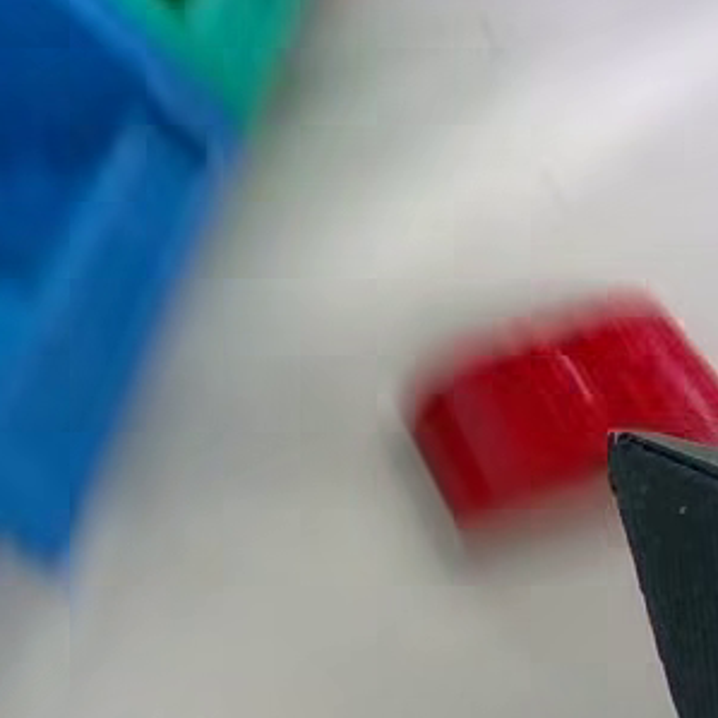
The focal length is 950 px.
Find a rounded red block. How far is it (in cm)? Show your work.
Pixel: (515, 419)
Edges: (418, 447), (699, 356)
Apparent size = √((699 - 418)² + (447 - 356)²) = 295 px
True size ≈ 5.8 cm
Depth = focal length · true size / apparent size = 950 · 5.8 / 295 = 18.7 cm
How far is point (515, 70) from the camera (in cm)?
26.9
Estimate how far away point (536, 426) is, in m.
0.181
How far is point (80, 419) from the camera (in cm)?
18.3
